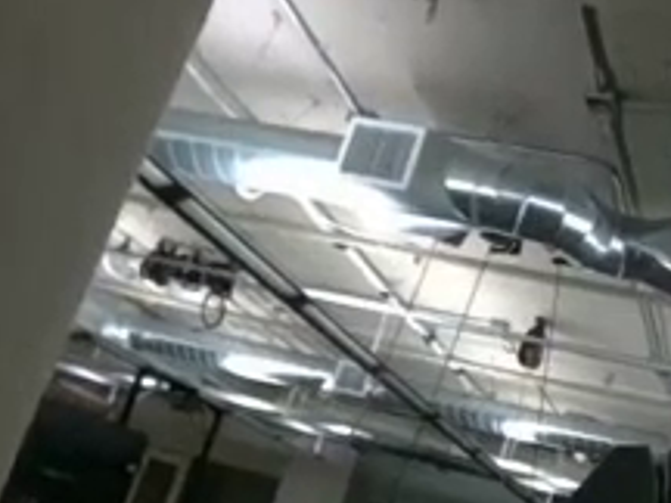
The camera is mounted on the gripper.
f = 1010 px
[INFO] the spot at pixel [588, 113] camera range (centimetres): 349.1
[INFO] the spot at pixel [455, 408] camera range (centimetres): 524.3
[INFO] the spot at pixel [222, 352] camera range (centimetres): 542.3
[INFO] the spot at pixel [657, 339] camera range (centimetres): 463.0
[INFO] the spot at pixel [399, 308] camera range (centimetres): 514.2
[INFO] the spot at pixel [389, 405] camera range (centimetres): 517.6
